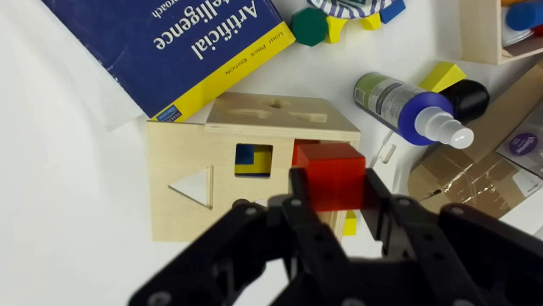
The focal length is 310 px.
distant one of the surface at x=200, y=140, the red cube near x=337, y=182: The surface at x=200, y=140.
distance from camera to the surface at x=486, y=24: 35 centimeters.
depth of the surface at x=217, y=112: 30 centimeters.
the surface at x=486, y=24–the red cube near x=337, y=182 distance: 33 centimeters.
the surface at x=465, y=100 distance from lens: 38 centimeters.
less depth (the surface at x=290, y=34 vs the surface at x=228, y=129): The surface at x=228, y=129.
range to the surface at x=335, y=258: 9 centimeters.
